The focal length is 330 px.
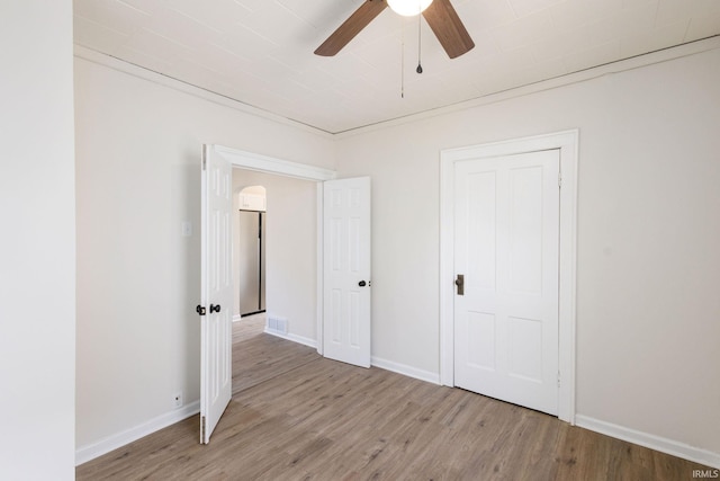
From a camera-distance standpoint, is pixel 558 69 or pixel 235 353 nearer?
pixel 558 69

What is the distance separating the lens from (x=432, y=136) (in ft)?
10.8

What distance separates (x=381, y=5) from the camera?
139 centimetres

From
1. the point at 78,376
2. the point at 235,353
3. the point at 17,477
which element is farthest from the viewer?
the point at 235,353

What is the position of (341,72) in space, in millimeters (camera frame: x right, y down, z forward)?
(-141, -1272, 2482)

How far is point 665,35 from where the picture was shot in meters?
2.04

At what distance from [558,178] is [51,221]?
125 inches

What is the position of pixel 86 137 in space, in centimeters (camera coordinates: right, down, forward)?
(-181, -68, 217)

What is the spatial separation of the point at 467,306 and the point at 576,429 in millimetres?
1190

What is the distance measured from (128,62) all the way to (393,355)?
3464 millimetres

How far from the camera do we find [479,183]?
3.00 meters

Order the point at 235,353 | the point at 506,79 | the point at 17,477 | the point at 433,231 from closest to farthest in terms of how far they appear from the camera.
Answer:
1. the point at 17,477
2. the point at 506,79
3. the point at 433,231
4. the point at 235,353

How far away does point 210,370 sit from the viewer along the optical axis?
2396mm

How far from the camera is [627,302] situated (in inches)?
92.8

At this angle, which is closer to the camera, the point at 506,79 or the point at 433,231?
the point at 506,79

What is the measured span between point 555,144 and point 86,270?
355cm

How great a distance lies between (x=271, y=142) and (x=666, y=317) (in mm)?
3550

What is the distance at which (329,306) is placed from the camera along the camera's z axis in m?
3.93

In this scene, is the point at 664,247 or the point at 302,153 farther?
the point at 302,153

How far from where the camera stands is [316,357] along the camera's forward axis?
3.95 m

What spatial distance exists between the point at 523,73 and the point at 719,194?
1485 mm

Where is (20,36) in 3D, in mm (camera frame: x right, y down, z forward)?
(-1378, -827, 1328)

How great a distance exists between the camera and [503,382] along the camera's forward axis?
2906 millimetres
